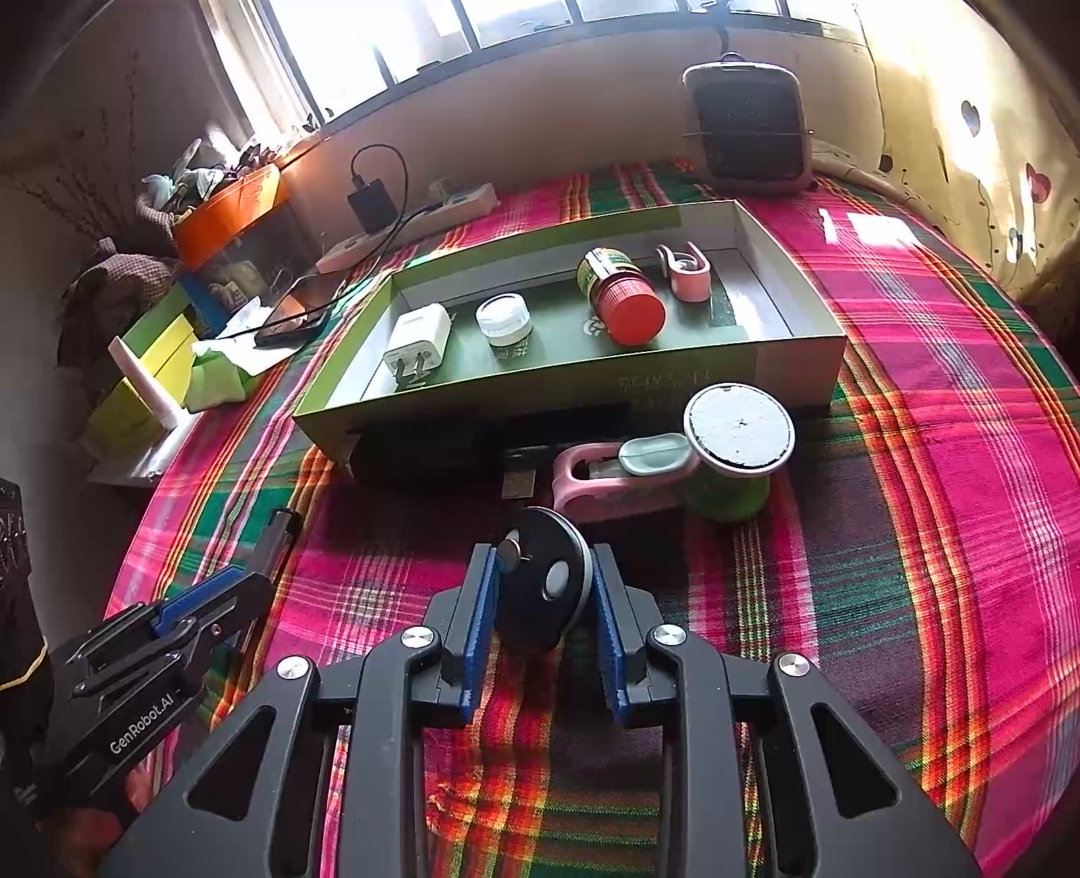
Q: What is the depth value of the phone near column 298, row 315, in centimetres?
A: 34.1 cm
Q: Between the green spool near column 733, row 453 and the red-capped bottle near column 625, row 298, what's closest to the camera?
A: the green spool
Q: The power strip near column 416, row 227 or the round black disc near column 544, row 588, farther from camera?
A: the power strip
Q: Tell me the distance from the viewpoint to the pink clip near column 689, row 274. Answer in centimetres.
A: 18.8 cm
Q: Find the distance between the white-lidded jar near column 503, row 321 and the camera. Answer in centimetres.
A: 20.9 cm
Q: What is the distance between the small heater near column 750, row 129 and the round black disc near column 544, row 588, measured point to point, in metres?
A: 0.395 m
